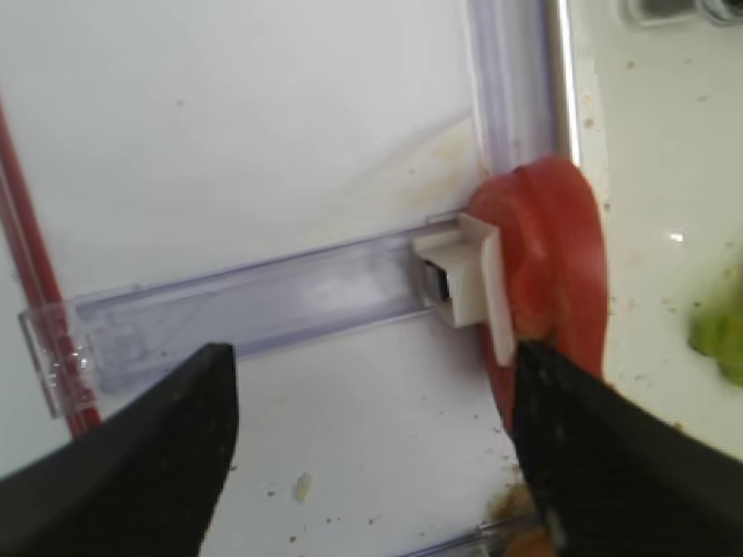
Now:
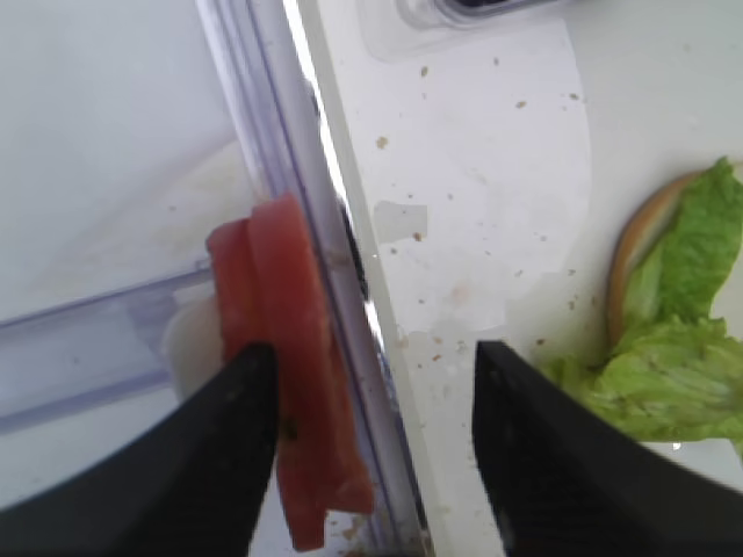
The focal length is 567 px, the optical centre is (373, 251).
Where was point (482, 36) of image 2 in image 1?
[677, 39]
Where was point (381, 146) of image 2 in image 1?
[587, 126]
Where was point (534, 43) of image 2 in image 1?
[716, 47]
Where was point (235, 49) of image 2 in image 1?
[481, 40]
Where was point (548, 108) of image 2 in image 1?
[722, 102]
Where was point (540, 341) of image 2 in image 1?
[696, 304]
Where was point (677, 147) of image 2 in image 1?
out of view
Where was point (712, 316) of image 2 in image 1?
out of view
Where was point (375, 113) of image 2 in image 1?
[586, 98]
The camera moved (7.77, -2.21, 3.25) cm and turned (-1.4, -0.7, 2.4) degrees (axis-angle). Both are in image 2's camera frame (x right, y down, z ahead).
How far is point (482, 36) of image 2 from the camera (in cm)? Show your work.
Match in image 1: (677, 39)
Lens distortion: small
Without the rotation = (677, 39) rotated by (1.4, 0.7, -2.4) degrees = (679, 9)
Disparity in x = 679 - 482 = 197 px
Pixels from centre = 679 - 373 = 306 px
Depth = (focal length * move right - pixels from centre * move ahead) / disparity = (567 * 7.77 - 306 * 3.25) / 197 = (4405.59 - 994.5) / 197 = 3411.09 / 197 = 17.3 cm
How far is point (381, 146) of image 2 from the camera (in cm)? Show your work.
Match in image 1: (587, 126)
Lens distortion: small
Without the rotation = (587, 126) rotated by (1.4, 0.7, -2.4) degrees = (590, 102)
Disparity in x = 590 - 381 = 209 px
Pixels from centre = 590 - 373 = 217 px
Depth = (focal length * move right - pixels from centre * move ahead) / disparity = (567 * 7.77 - 217 * 3.25) / 209 = (4405.59 - 705.25) / 209 = 3700.34 / 209 = 17.7 cm
